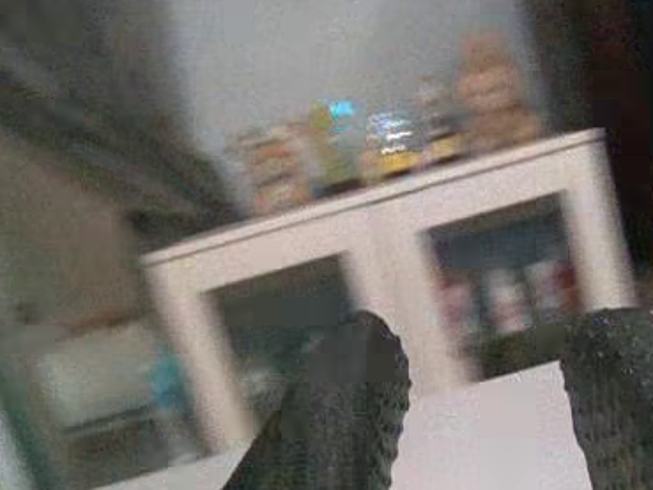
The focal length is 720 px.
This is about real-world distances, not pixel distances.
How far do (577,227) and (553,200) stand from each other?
0.055 metres

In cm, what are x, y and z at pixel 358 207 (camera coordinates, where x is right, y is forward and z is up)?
(4.8, 106.5, 5.3)

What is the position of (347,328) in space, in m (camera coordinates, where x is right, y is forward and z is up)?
(0.003, 0.095, -0.011)

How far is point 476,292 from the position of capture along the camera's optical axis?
1.112 meters

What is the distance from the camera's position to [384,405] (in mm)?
86

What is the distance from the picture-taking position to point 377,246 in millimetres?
1069

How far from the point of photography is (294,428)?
0.072 metres

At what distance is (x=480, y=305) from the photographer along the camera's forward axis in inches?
43.93

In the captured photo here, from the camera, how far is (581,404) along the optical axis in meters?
0.095

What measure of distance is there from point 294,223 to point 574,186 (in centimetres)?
41.6

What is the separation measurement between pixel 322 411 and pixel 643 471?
0.109 ft

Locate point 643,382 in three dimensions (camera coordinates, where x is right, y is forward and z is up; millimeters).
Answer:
(33, 70, -14)

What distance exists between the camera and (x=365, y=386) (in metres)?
0.080

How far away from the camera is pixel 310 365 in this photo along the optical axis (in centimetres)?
8.6

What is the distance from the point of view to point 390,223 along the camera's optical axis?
1.065 metres
